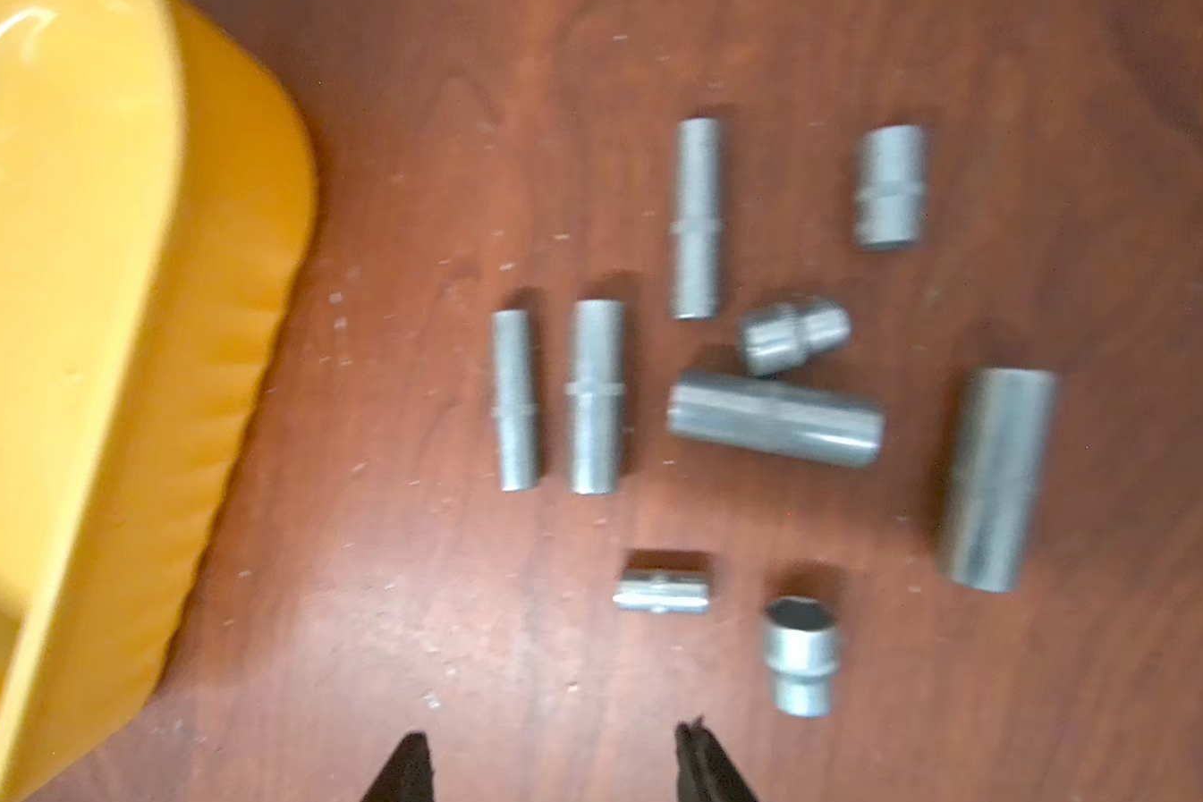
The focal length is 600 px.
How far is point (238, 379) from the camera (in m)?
0.173
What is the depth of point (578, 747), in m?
0.176
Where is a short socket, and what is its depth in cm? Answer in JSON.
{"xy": [784, 333], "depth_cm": 14.0}
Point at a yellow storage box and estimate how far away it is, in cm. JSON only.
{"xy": [28, 184], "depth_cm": 20.3}
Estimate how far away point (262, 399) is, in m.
0.192
